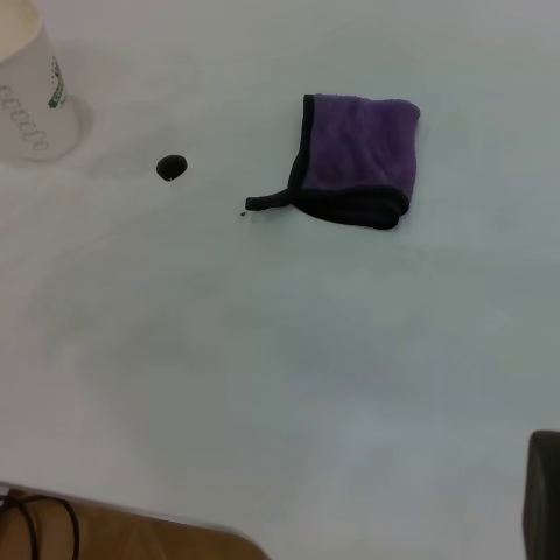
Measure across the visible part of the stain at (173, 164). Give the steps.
Actual size ≈ 2.5 cm
Edge pixels: (161, 177), (181, 156)
Size in pixels = √((181 − 161)² + (177 − 156)²) = 29 px
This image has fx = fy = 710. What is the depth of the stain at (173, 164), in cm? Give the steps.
Depth = focal length × actual size ÷ size in pixels = 710 × 2.5 ÷ 29 = 61.2 cm
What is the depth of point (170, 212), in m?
0.585
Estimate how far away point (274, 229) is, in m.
0.572
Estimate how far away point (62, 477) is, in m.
0.477
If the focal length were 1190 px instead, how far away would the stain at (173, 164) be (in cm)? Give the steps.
Depth = focal length × actual size ÷ size in pixels = 1190 × 2.5 ÷ 29 = 102.6 cm
